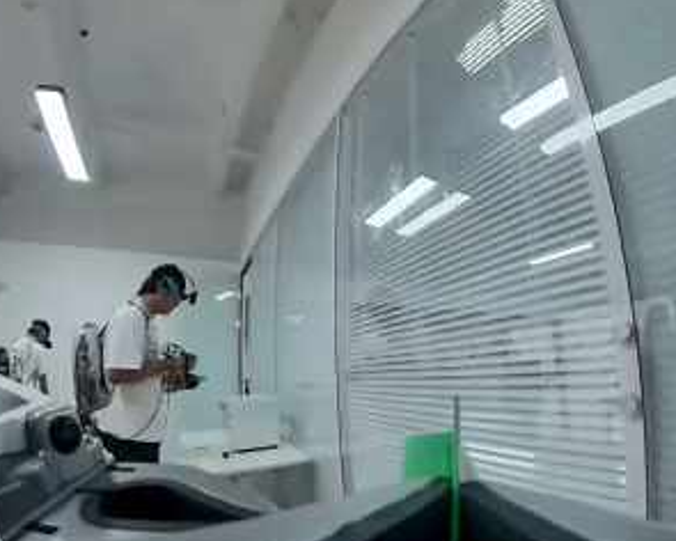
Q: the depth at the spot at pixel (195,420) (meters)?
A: Around 3.657 m.
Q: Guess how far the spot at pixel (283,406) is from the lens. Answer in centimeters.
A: Around 216.7 cm.
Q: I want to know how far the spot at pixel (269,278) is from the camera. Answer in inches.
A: Around 110.8 in.
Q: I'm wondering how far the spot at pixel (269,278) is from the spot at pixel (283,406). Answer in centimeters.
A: Around 103.6 cm.
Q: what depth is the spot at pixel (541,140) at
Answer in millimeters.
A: Around 589 mm.
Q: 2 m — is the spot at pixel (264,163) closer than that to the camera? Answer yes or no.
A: No.
